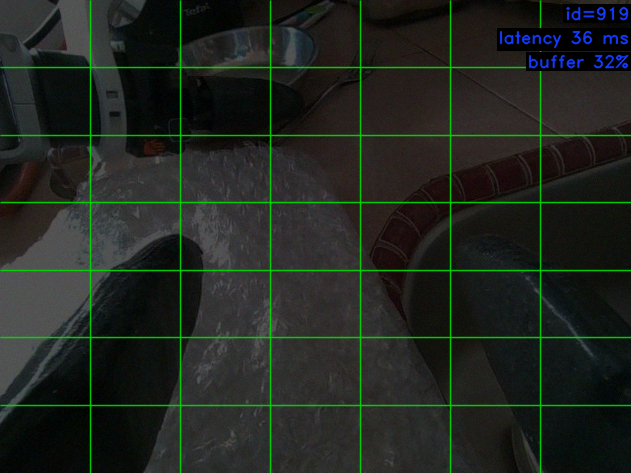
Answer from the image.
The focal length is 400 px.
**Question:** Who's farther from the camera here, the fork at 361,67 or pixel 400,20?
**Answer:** Pixel 400,20

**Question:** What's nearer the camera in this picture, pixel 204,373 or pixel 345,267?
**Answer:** Pixel 204,373

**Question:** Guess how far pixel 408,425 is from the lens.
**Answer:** Approximately 10.1 cm

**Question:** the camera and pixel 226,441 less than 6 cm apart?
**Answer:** Nope

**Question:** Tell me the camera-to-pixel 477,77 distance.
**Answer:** Approximately 31.1 cm

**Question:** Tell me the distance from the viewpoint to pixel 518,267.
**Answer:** Approximately 7.6 cm

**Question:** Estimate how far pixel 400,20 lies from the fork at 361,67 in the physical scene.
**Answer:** Approximately 13.4 cm

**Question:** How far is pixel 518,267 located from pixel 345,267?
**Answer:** Approximately 7.1 cm

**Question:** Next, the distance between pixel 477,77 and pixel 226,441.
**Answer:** Approximately 31.3 cm

